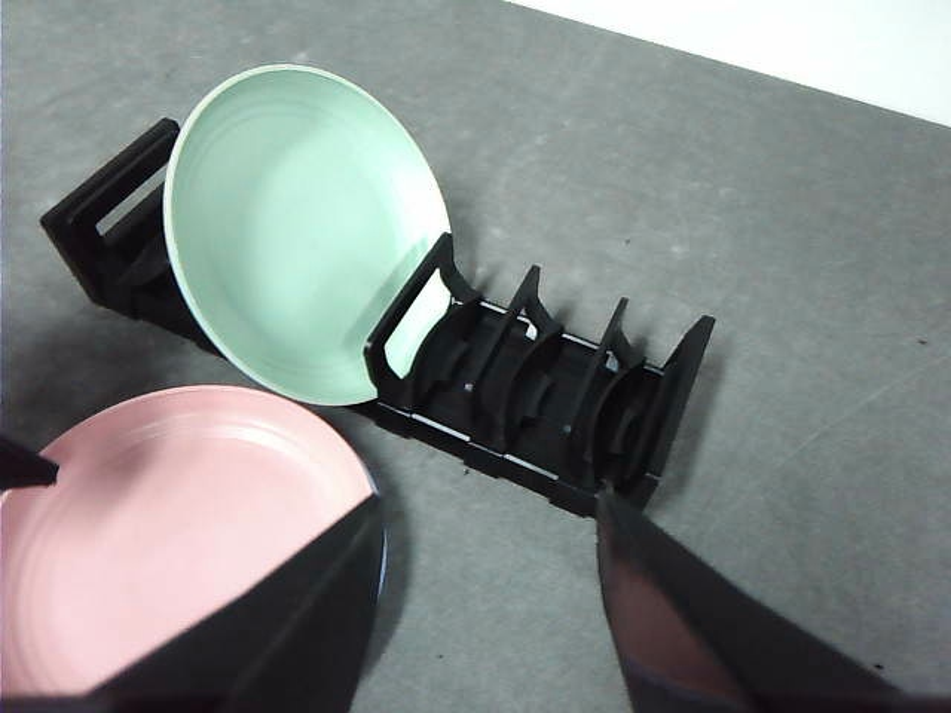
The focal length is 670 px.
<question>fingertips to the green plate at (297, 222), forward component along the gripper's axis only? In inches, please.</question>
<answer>12.2 in.</answer>
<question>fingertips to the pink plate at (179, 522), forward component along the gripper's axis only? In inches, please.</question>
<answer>8.6 in.</answer>
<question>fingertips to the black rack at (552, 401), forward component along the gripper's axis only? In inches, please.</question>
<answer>11.6 in.</answer>
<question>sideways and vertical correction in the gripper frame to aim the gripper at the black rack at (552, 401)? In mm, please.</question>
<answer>Right: 42 mm, then down: 116 mm.</answer>
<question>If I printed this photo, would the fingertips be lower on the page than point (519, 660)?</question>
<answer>No.</answer>
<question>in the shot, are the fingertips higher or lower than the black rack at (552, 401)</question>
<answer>Lower.</answer>
